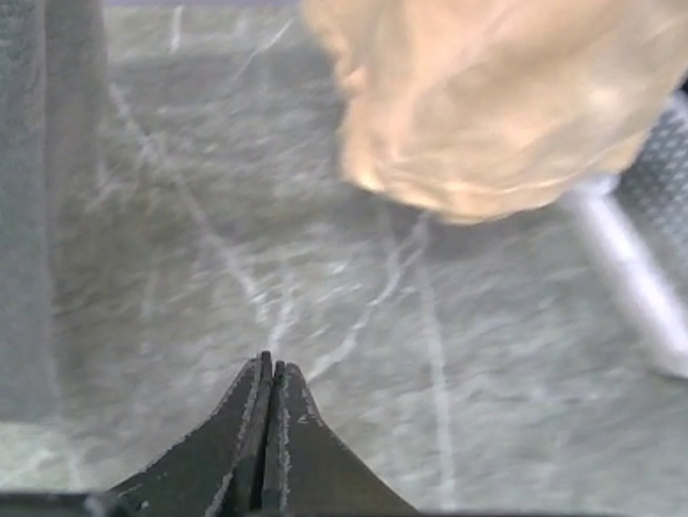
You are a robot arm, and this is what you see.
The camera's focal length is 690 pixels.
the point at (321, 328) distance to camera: 44 cm
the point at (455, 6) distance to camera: 34 cm
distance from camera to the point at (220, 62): 57 cm
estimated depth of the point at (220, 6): 61 cm
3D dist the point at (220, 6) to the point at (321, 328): 33 cm
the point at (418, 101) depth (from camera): 36 cm
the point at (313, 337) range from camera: 43 cm
